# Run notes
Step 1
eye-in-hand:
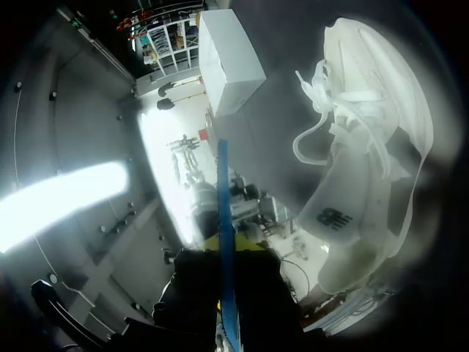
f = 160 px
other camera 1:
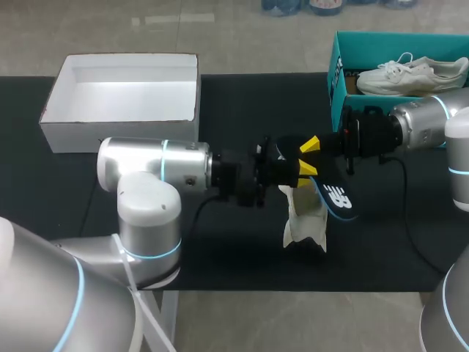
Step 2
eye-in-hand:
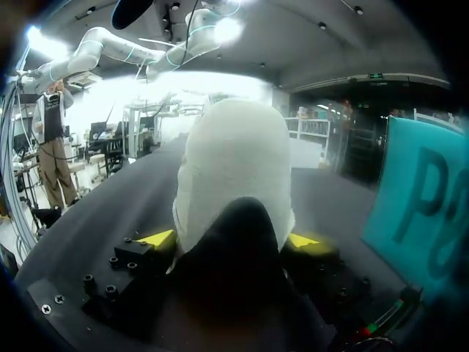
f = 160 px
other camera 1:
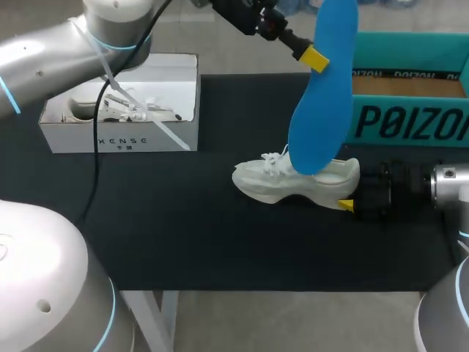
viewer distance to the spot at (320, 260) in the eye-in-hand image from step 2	0.06 m.
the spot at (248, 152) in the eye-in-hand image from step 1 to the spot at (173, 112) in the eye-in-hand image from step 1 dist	4.20 m.
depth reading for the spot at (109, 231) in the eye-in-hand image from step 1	2.14 m.
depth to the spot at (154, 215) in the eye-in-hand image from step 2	0.17 m.
